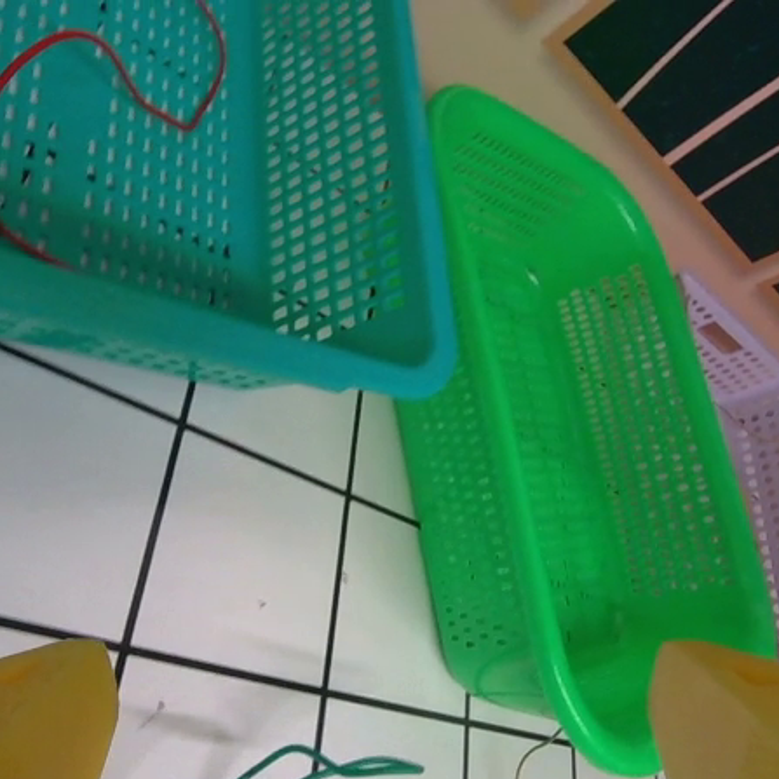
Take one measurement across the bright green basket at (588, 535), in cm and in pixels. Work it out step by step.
Actual size ≈ 36.9 cm
Edge pixels: (484, 94), (641, 775)
Apparent size = √((641 − 484)² + (775 − 94)²) = 699 px
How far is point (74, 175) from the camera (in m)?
0.313
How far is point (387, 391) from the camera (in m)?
0.262
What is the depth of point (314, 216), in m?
0.351
